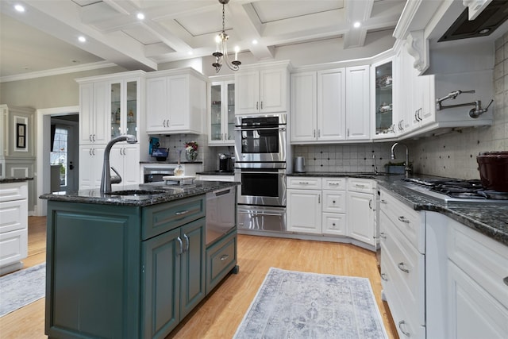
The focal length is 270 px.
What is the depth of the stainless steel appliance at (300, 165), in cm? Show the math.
Edges: (299, 156), (299, 173)
Real size ≈ 25.0 cm
Apparent size = 173 - 156 = 17 px
Distance = focal length * real size / apparent size = 270 * 25.0 / 17 = 397.1 cm
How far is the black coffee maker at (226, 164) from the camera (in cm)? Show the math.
Edges: (225, 153), (225, 172)
Real size ≈ 29.9 cm
Apparent size = 172 - 153 = 19 px
Distance = focal length * real size / apparent size = 270 * 29.9 / 19 = 424.9 cm
